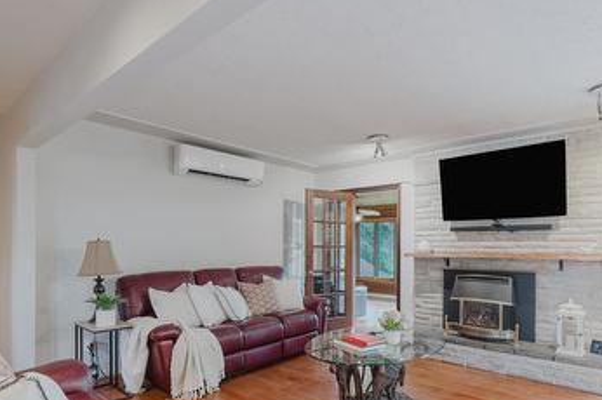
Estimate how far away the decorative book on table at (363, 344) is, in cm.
287.3
